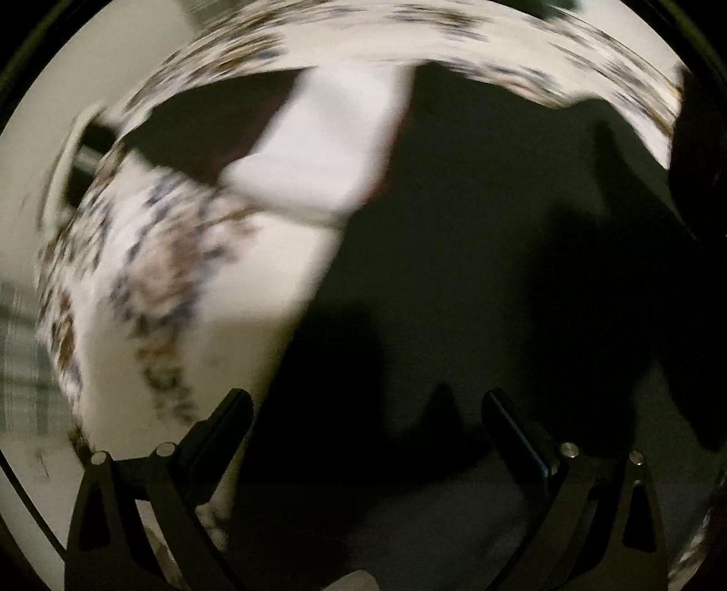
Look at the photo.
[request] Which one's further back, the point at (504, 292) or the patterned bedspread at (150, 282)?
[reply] the patterned bedspread at (150, 282)
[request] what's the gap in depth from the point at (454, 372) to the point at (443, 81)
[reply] 6.6cm
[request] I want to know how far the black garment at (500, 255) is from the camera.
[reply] 16.4cm
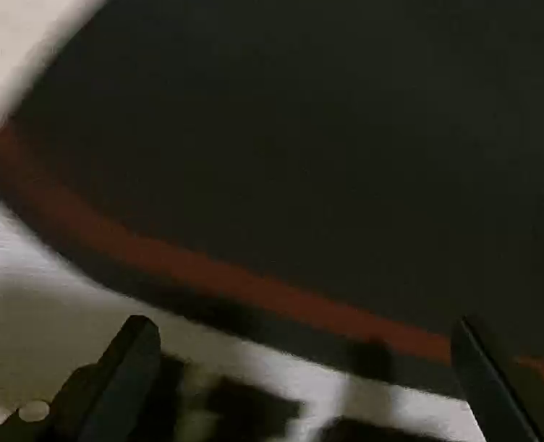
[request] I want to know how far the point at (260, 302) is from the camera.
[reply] 18.7cm
